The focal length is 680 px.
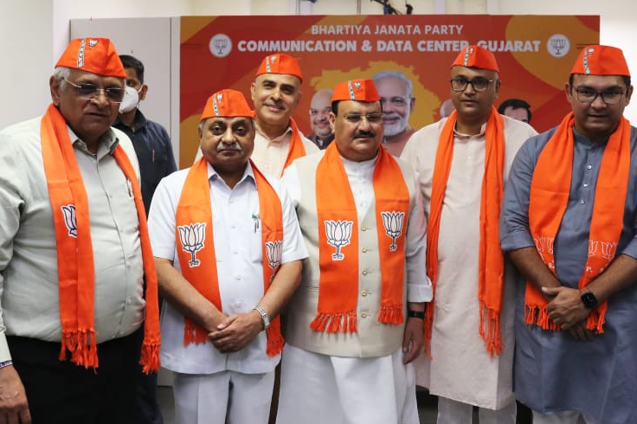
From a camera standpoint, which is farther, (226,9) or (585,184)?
(226,9)

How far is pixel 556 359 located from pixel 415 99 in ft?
6.84

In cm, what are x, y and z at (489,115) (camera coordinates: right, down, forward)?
(68, -39, 268)

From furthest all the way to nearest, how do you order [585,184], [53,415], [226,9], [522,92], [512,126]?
[226,9] → [522,92] → [512,126] → [585,184] → [53,415]

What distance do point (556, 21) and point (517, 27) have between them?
0.77 ft

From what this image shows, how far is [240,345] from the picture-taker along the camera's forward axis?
2.24 metres

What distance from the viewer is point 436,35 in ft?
13.1

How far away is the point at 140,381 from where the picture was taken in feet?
11.0

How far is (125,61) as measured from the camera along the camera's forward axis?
3.38 m

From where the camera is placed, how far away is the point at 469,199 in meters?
2.62

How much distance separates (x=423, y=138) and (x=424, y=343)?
2.71 ft

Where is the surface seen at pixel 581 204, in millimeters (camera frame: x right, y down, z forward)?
(908, -26, 2328)

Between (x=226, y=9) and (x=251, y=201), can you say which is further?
(x=226, y=9)

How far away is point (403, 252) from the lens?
252 centimetres

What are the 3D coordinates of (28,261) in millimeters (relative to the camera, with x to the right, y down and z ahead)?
(-799, 134, 1935)

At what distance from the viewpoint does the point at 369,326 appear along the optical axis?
2441 mm

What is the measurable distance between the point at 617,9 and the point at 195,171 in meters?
7.95

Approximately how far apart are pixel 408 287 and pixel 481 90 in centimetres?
81

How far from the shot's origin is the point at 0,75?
289cm

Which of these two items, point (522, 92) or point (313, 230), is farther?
point (522, 92)

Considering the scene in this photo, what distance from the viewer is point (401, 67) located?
4.06 m

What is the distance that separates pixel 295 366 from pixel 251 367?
0.26 meters

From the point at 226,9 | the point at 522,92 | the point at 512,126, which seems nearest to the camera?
the point at 512,126
